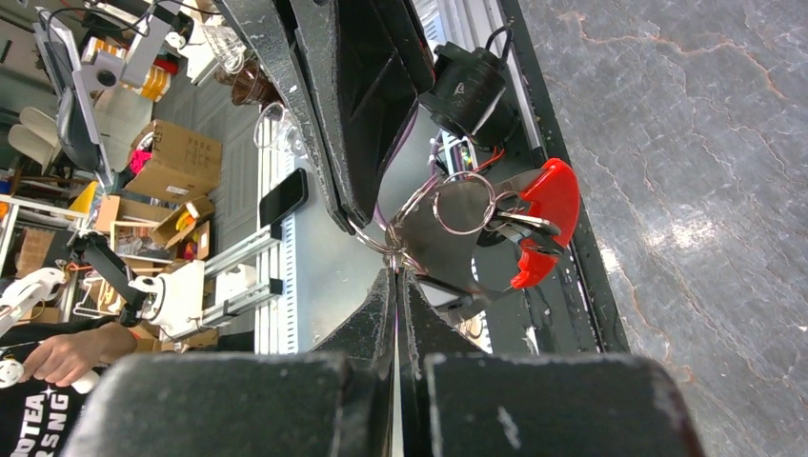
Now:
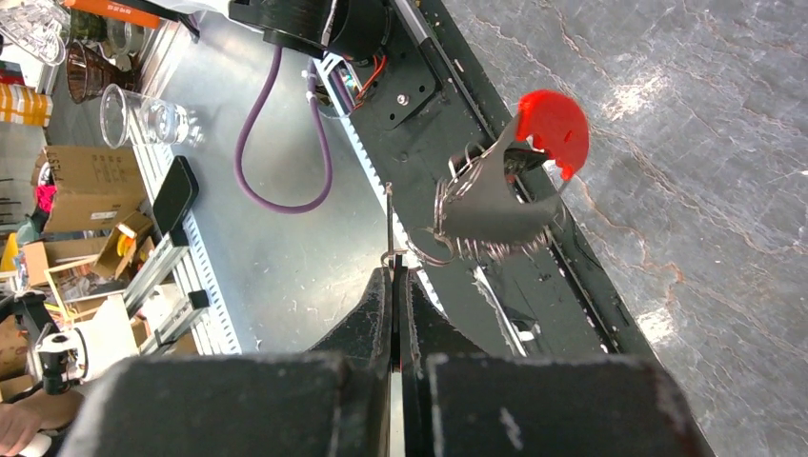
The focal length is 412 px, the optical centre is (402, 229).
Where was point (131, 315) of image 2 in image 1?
[206, 282]
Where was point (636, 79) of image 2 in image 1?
[691, 225]
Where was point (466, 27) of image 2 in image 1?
[572, 148]
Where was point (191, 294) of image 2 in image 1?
[271, 280]
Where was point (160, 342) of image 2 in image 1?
[226, 311]
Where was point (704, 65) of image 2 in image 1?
[743, 230]
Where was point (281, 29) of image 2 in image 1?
[447, 114]
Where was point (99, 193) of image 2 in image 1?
[182, 171]
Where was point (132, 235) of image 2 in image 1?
[195, 216]
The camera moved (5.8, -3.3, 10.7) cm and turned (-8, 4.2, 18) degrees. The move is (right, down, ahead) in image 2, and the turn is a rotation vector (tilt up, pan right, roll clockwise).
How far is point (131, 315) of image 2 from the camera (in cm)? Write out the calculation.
Match in image 1: (206, 282)
Lens distortion: small
With the camera's turn undone = (206, 282) rotated by (8, -4.2, -18) degrees = (190, 290)
Parallax in x = 190 − 131 = 59 px
Pixels from centre = 190 − 402 = -212 px
Depth = (focal length × move right − pixels from centre × move ahead) ÷ parallax = (412 × 5.8 − (-212) × 10.7) ÷ 59 = (2389.6 − (-2268.4)) ÷ 59 = 4658 ÷ 59 = 78.9 cm
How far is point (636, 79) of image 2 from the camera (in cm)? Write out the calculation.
Match in image 1: (691, 225)
Lens distortion: small
With the camera's turn undone = (691, 225) rotated by (8, -4.2, -18) degrees = (631, 86)
Parallax in y = 86 − 79 = 7 px, too small to triangulate
Depth ≈ 28.0 cm
